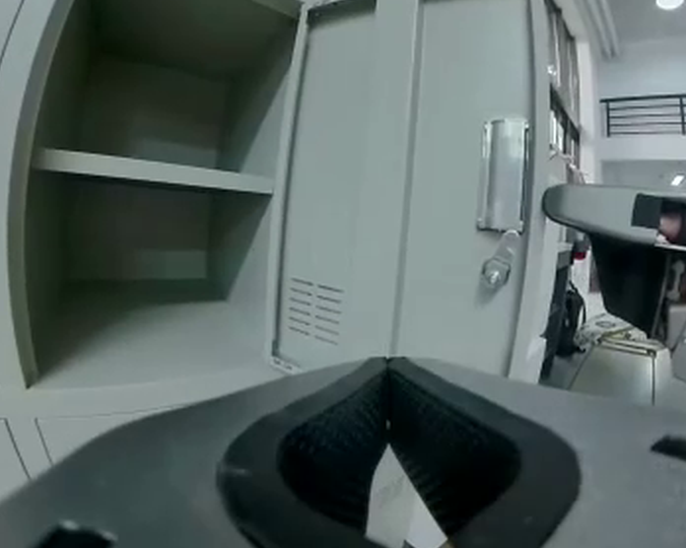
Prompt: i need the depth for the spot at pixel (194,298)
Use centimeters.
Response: Roughly 52.6cm.

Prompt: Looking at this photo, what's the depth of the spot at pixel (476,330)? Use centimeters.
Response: It's about 22.9cm away.

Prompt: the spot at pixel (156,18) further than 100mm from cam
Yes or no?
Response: yes

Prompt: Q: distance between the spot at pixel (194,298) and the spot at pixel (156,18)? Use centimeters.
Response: They're about 45.2cm apart.

